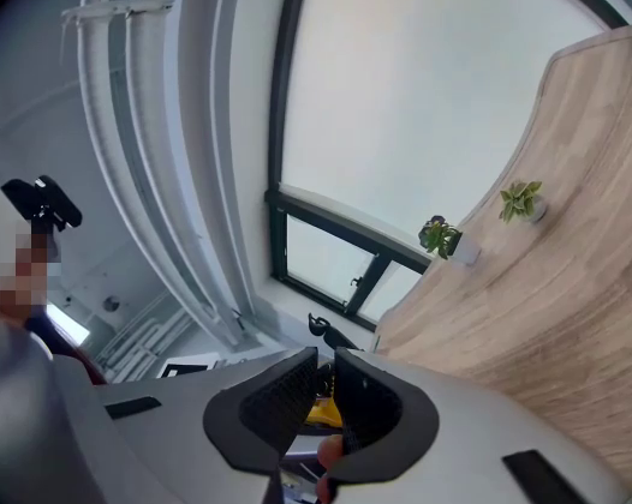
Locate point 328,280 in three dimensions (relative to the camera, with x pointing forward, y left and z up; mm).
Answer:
(1557, -110, -246)

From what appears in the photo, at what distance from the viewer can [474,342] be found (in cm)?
24.3

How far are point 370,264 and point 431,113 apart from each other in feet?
2.983

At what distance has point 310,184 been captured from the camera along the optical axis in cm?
111.4

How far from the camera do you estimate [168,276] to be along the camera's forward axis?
3.128ft

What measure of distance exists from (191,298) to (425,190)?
5.477ft

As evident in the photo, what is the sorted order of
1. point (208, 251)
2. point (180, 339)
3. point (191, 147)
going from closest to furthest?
point (191, 147) < point (208, 251) < point (180, 339)

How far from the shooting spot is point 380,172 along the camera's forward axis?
2.845ft

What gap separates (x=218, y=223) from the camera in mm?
1238

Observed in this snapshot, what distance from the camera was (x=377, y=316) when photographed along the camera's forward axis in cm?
151.4

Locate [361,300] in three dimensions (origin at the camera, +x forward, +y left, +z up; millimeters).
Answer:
(1460, -378, -409)

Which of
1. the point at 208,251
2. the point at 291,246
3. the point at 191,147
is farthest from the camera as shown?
the point at 291,246

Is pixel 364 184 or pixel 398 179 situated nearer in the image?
pixel 398 179

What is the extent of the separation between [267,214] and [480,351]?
138.9 centimetres

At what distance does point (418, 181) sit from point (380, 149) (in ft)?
0.815

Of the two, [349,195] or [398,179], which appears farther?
[349,195]

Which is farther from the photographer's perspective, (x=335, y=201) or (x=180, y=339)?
(x=180, y=339)

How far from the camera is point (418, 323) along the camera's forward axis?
514 mm

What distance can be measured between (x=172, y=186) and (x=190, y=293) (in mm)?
774

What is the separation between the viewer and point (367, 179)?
92.6 centimetres

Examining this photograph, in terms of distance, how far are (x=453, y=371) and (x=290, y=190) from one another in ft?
3.983

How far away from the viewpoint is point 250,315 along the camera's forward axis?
2.240 m

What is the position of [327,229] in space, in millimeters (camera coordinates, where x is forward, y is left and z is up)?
(1138, -72, 141)
